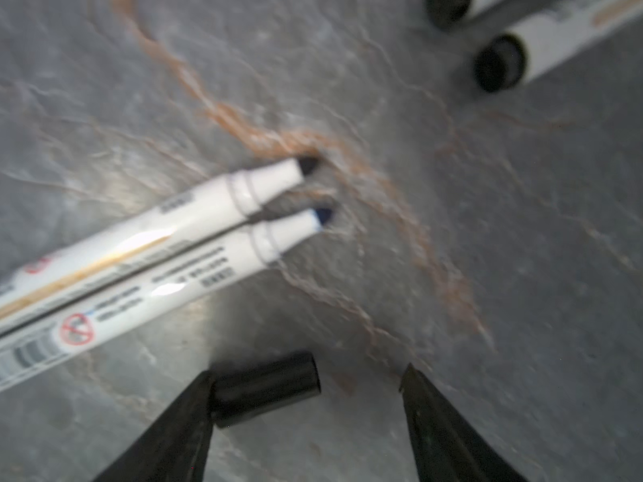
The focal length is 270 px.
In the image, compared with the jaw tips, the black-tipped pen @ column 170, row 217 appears higher.
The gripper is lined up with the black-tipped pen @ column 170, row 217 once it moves 3.6 cm left and 5.8 cm up.
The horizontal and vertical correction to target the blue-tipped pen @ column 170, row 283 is 3.8 cm left and 4.1 cm up.
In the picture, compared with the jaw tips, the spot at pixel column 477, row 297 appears higher.
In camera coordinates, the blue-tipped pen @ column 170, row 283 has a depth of 7.6 cm.
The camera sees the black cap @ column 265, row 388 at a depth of 9.0 cm.
